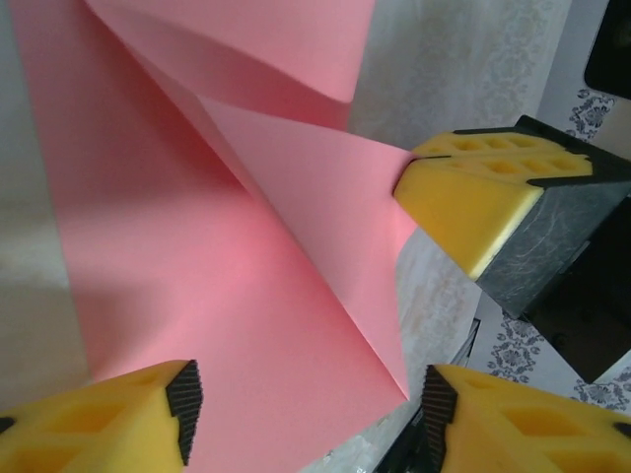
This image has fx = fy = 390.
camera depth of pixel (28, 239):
72 mm.
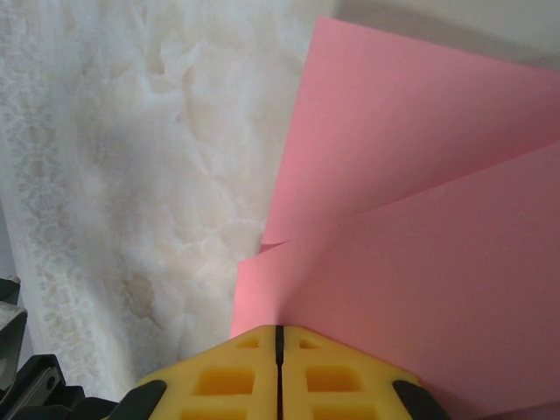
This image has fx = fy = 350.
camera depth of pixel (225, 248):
110 mm.
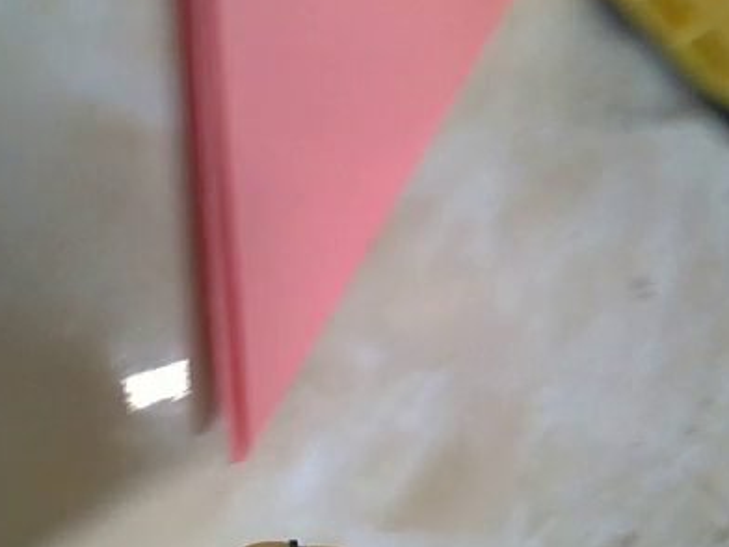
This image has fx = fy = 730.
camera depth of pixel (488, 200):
140 mm.
